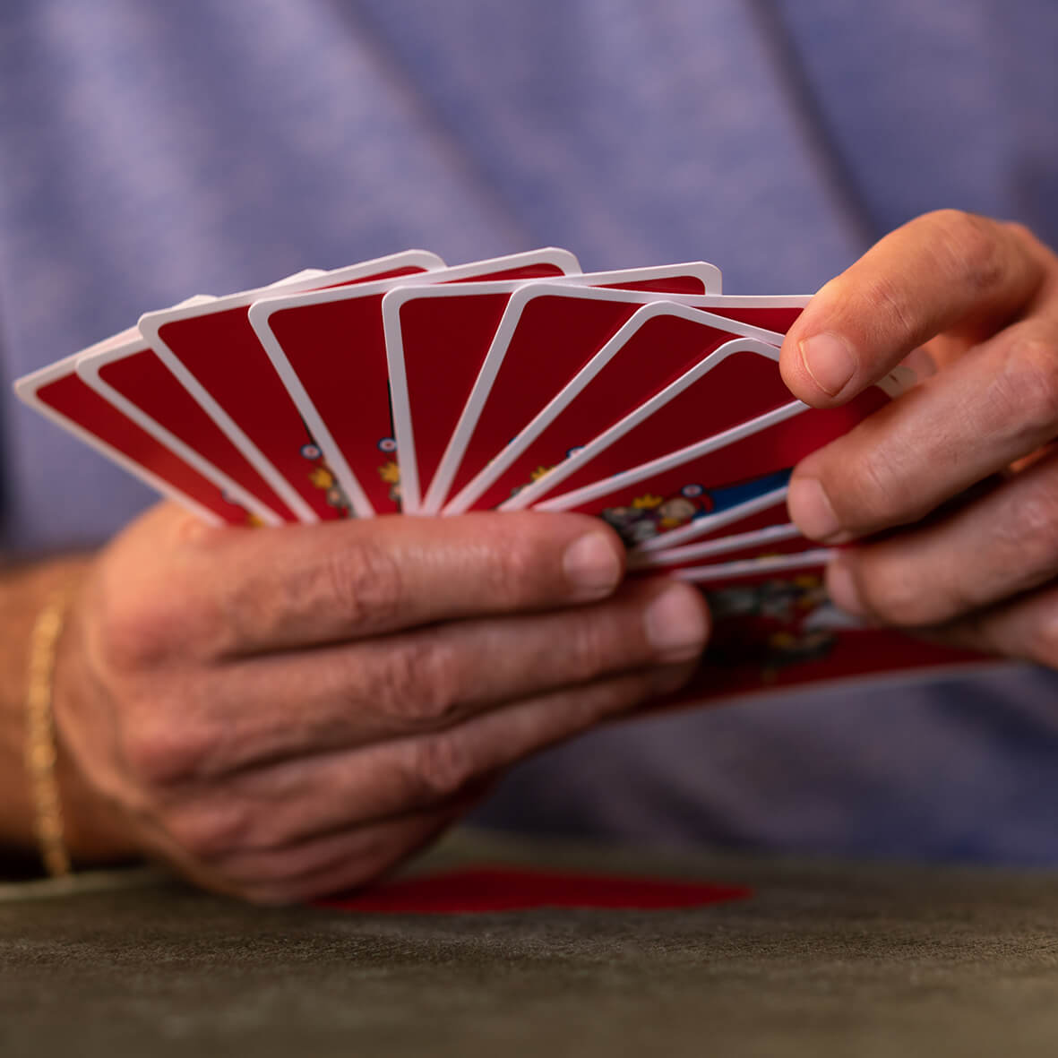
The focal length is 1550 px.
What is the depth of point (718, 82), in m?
0.39
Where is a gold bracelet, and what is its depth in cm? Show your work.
Pixel: (45, 735)
Edges: (45, 604), (53, 877)
Size in pixels = √((53 - 45)² + (877 - 604)²) = 273 px
Real size ≈ 5.8 cm
Distance from the camera = focal length · real size / size in pixels = 1550 · 5.8 / 273 = 32.9 cm
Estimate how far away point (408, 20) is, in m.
0.40
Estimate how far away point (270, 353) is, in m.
0.25
